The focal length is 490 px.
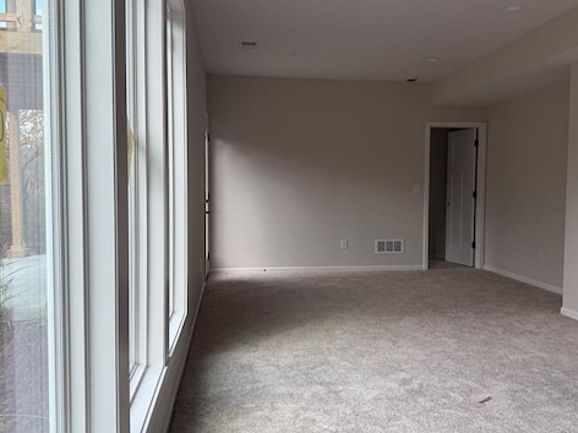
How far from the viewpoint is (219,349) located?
3.39 meters

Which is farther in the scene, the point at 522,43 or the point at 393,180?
the point at 393,180

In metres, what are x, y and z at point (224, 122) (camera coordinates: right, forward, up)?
(-0.83, 6.44, 1.22)

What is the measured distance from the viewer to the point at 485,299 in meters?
4.89

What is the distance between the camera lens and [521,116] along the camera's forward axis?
5884mm

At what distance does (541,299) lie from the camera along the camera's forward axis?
4863 mm

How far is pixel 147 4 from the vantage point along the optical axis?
86.8 inches

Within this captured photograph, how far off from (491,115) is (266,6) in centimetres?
403

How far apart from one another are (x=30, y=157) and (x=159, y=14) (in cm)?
138

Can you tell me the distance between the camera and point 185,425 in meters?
2.29

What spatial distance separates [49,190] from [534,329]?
3764 millimetres

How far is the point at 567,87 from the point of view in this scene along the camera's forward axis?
4.97 m

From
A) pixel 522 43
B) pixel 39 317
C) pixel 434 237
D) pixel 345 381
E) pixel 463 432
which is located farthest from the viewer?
pixel 434 237

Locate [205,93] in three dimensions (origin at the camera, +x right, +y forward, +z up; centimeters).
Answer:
(-98, 584, 145)

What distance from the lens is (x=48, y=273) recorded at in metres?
1.17

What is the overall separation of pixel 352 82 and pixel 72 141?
5757mm

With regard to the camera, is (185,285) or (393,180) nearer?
(185,285)

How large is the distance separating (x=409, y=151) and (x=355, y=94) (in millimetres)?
1068

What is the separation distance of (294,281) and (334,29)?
286 cm

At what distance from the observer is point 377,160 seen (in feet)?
21.7

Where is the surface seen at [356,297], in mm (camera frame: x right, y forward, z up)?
(699, 4973, -834)

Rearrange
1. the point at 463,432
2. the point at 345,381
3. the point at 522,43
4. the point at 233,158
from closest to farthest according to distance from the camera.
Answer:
the point at 463,432
the point at 345,381
the point at 522,43
the point at 233,158

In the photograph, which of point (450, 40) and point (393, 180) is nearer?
point (450, 40)
